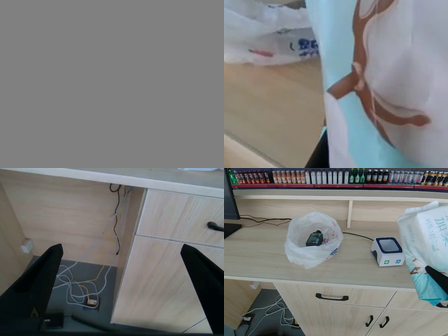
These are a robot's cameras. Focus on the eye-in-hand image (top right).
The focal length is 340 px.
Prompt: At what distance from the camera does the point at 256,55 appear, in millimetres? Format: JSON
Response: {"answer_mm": 427}

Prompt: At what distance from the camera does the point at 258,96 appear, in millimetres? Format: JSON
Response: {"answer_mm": 398}

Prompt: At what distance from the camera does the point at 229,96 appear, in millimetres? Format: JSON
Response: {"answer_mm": 401}

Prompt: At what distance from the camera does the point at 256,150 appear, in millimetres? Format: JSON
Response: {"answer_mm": 321}

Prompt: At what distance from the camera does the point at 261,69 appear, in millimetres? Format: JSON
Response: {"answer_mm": 448}

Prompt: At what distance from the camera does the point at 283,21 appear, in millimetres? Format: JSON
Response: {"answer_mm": 393}

